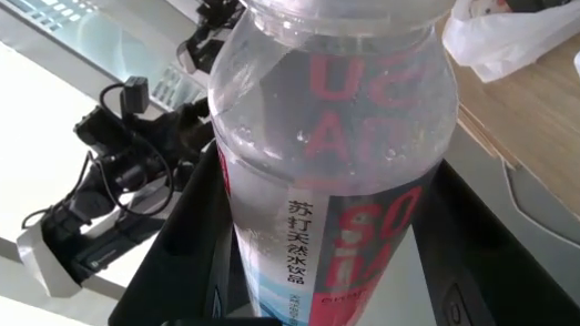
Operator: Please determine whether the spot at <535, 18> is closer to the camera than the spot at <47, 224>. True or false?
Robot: true
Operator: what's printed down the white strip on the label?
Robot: a vertical line of dark Chinese characters
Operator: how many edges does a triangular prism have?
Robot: nine
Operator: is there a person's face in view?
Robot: no, none visible
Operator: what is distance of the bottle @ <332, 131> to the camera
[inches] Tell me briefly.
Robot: The depth is 3.0 inches.
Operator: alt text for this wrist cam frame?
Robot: A clear plastic bottle with a printed label held between black gripper fingers, with robotic hardware in the background.
